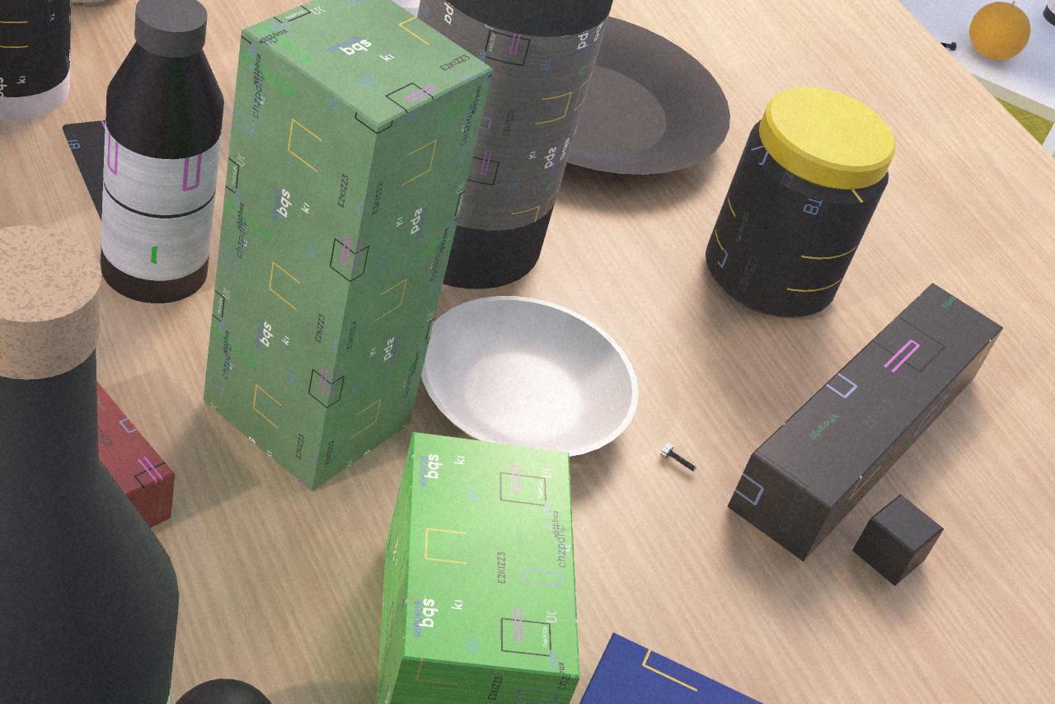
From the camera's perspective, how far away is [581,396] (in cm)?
77.2

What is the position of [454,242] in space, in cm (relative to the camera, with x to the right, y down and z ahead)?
(-3.6, -5.5, 79.6)

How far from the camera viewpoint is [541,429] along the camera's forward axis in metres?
0.751

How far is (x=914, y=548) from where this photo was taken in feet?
2.355

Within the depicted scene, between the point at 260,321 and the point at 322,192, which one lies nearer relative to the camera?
the point at 322,192

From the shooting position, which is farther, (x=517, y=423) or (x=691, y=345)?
(x=691, y=345)

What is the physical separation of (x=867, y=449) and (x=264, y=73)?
1.081ft

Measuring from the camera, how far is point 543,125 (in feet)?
2.470

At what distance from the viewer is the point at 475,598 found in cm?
58.5

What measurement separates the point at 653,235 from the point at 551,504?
29.1 centimetres

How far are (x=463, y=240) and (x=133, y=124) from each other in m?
0.179

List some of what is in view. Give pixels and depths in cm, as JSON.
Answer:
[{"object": "bowl", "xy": [529, 375], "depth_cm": 77.6}]

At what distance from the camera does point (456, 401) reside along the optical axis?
75.0 cm

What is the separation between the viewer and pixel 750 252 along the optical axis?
82.7cm

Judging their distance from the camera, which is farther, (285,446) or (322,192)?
(285,446)

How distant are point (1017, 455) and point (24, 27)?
54.8 centimetres

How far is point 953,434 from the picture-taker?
2.680ft

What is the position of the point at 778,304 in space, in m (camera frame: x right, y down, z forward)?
(0.132, -0.025, 0.840)
